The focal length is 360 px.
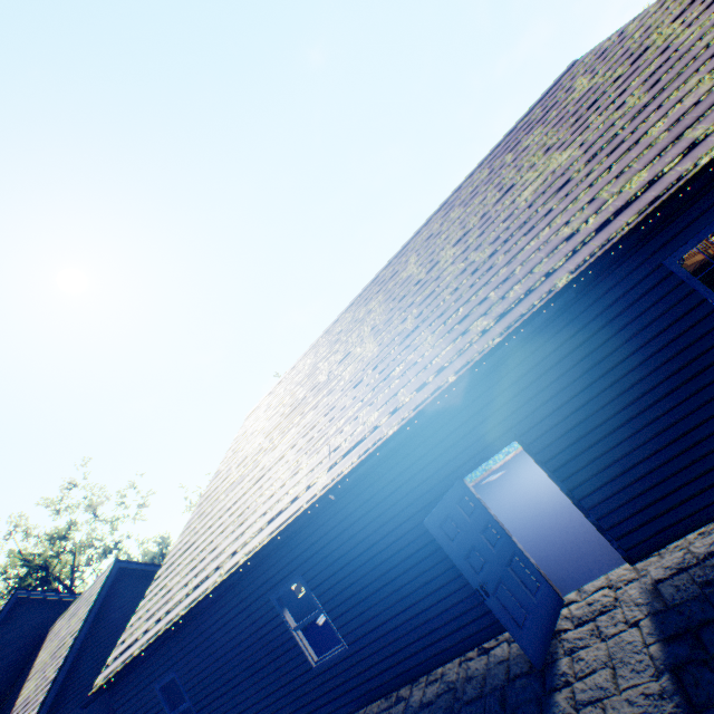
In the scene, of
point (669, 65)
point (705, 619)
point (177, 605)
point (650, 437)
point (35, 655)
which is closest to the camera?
point (705, 619)

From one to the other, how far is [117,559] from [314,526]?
16860 millimetres

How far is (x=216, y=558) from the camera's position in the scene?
28.1 feet

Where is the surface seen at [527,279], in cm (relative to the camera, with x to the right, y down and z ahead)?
(270, -123, 566)

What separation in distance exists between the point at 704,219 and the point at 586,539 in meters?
5.22

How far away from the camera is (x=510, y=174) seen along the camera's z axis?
8375 millimetres

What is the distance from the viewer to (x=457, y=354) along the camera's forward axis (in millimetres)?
5926

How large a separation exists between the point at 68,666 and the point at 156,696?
8969mm

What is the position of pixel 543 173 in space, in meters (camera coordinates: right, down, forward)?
(3.77, -3.70, 7.20)

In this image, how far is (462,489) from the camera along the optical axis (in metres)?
5.75

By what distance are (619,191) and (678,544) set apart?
193 inches

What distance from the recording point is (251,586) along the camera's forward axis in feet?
25.4

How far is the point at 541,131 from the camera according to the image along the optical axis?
8.44m

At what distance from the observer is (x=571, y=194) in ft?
19.9

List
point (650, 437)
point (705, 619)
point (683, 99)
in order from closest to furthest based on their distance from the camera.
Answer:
point (705, 619), point (650, 437), point (683, 99)

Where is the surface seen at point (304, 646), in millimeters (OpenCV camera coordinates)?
(-1079, 5895, 7270)

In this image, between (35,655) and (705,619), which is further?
(35,655)

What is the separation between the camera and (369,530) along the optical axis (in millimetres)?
6574

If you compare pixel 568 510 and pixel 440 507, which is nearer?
pixel 440 507

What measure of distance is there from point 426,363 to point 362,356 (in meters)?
2.67

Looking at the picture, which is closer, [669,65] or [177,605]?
[669,65]

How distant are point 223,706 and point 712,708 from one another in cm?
945

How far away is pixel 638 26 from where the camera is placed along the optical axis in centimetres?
773
